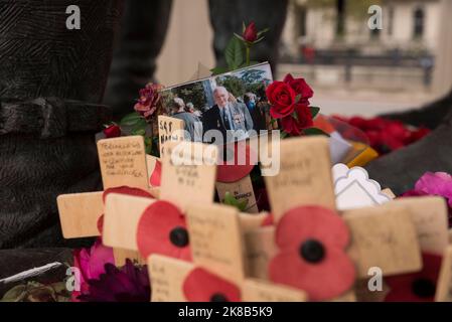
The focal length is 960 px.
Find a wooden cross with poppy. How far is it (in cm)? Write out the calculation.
Position in the image: (212, 265)
Opposite edges: (150, 255), (305, 293)
Apparent span = √((305 − 150)² + (293 − 255)²) = 160 px
Physical span ≈ 8.9 cm
Depth = focal length × physical span / apparent span = 960 × 8.9 / 160 = 53.4 cm
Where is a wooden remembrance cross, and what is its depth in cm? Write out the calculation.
Position in the image: (113, 175)
Opposite edges: (74, 237), (140, 136)
Apparent span = √((140 − 74)² + (237 − 136)²) = 121 px
Physical span ≈ 8.3 cm
Depth = focal length × physical span / apparent span = 960 × 8.3 / 121 = 65.9 cm
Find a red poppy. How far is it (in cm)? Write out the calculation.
Position in the image: (313, 253)
Opposite edges: (298, 207), (328, 298)
Apparent span = √((328 − 298)² + (298 − 207)²) = 96 px
Physical span ≈ 5.2 cm
Depth = focal length × physical span / apparent span = 960 × 5.2 / 96 = 52.0 cm
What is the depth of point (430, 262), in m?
0.554
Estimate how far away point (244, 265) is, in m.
0.527
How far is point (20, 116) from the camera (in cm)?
76.5
